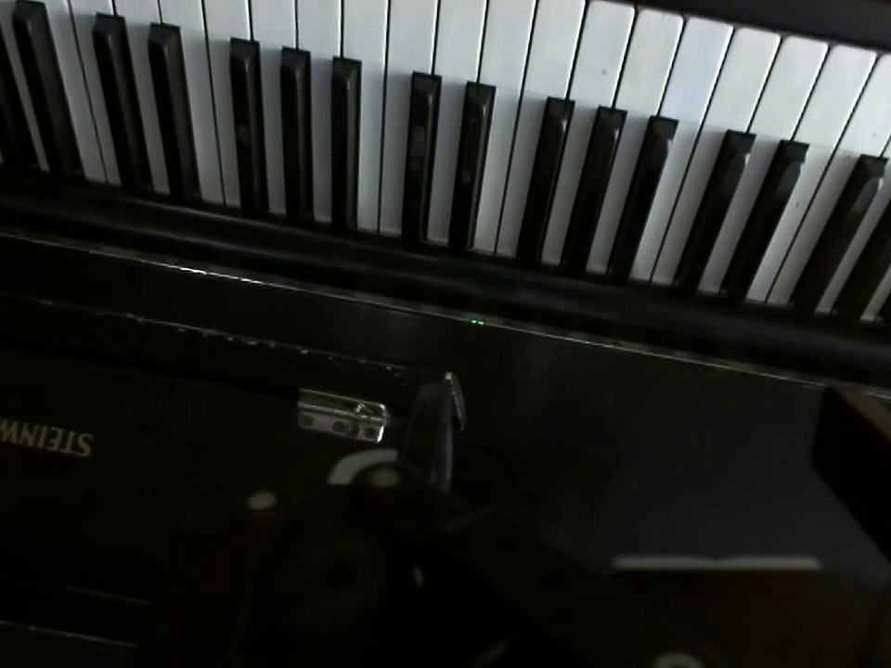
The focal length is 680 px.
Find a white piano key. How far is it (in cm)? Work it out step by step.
Location: (800, 52)
Edges: (708, 291), (807, 39)
Apparent size = √((807 − 708)² + (291 − 39)²) = 271 px
Actual size ≈ 14.2 cm
Distance from the camera = focal length × actual size ÷ apparent size = 680 × 14.2 ÷ 271 = 35.6 cm
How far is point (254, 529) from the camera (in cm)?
10.1
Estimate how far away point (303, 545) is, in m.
0.108
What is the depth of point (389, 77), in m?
0.355
